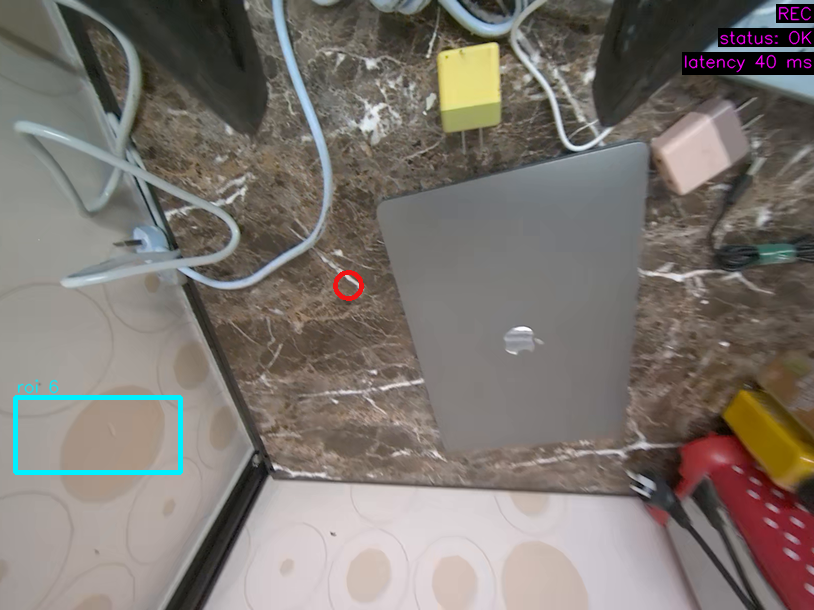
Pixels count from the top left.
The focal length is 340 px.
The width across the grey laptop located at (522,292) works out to 21.2 cm.
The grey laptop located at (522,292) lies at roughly 31.5 cm from the camera.
